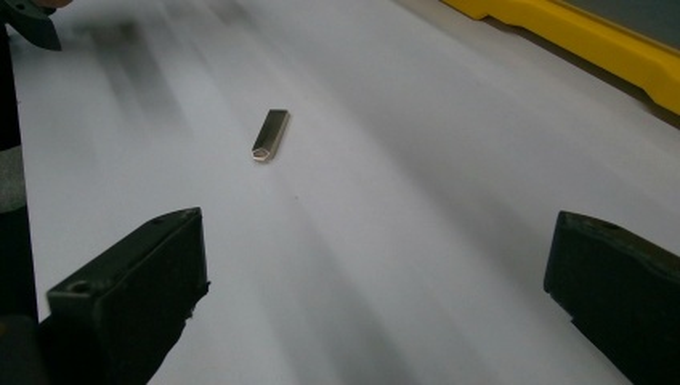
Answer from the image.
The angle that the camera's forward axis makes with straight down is 35°.
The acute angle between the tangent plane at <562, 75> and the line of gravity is 90°.
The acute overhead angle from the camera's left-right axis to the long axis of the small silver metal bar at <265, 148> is 76°.
